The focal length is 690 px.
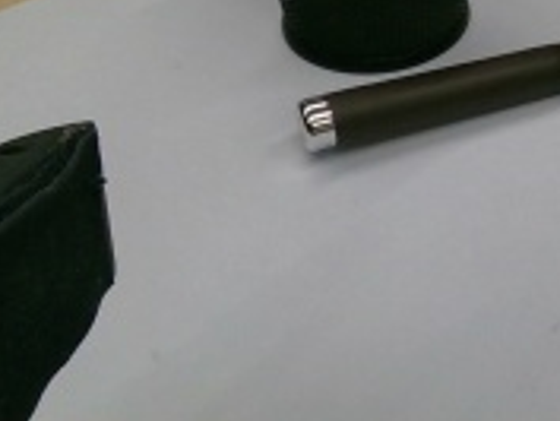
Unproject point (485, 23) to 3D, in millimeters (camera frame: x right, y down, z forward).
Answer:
(89, -81, 285)

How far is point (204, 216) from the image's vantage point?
237 mm

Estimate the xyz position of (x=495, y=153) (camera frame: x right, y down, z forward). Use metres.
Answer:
(0.075, -0.020, 0.233)

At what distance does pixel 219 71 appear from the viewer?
0.293m

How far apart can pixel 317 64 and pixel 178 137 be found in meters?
0.065

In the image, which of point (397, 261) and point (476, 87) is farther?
point (476, 87)

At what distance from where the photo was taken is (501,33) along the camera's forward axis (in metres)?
0.278

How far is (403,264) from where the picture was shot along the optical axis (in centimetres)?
20.9

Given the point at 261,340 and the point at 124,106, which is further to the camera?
the point at 124,106

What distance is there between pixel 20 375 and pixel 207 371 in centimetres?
12.2

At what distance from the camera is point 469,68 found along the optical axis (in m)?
0.238

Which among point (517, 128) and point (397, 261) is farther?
point (517, 128)

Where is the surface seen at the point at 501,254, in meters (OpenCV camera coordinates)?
(0.068, 0.014, 0.204)

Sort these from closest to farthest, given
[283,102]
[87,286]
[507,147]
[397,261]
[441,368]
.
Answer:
[87,286] < [441,368] < [397,261] < [507,147] < [283,102]

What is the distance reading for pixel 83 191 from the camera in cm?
9.0

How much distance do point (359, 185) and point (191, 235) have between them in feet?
0.188

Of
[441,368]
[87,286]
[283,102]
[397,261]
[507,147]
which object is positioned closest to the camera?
[87,286]

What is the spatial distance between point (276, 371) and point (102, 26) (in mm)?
205

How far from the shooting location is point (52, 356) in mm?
85

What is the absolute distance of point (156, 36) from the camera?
31.8 cm

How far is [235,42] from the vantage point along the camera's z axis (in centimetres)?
30.6

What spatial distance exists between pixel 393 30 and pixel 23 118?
0.152 meters

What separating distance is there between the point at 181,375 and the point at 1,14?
235 millimetres
